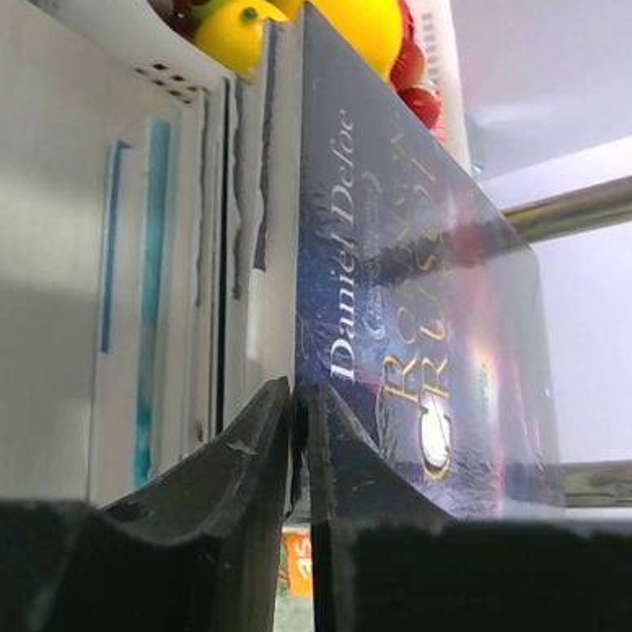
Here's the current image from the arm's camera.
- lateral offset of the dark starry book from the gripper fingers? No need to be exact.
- Right: 3 cm
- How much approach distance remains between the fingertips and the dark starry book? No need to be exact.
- Around 6 cm
